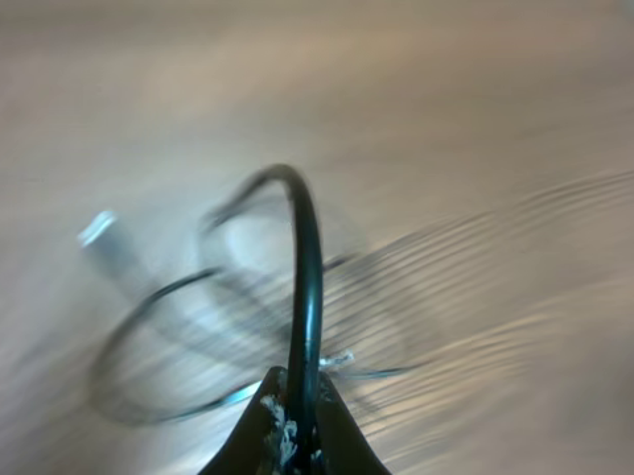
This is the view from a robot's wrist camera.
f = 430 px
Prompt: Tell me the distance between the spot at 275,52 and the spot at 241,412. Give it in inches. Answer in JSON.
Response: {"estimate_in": 14.6}

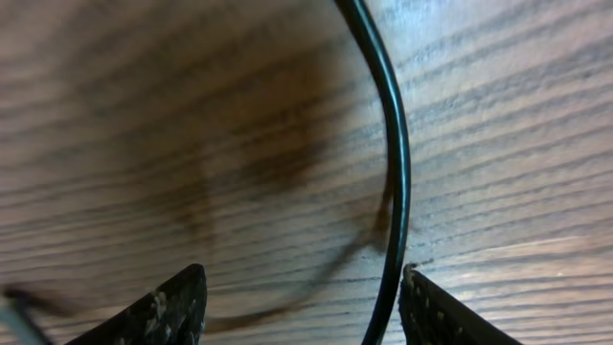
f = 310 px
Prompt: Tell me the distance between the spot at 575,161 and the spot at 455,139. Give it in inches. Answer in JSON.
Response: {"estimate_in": 1.5}

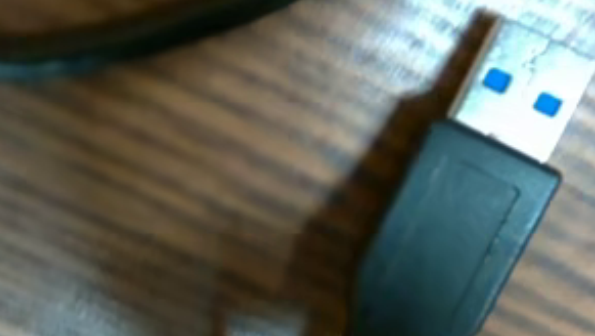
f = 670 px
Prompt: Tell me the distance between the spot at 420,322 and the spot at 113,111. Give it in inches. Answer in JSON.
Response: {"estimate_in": 1.7}

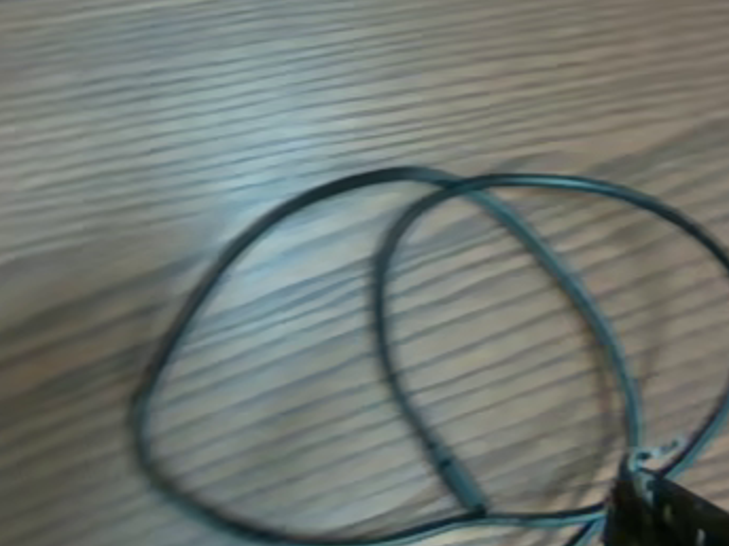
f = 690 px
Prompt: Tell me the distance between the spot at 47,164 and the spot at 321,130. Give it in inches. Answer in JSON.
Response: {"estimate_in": 3.6}

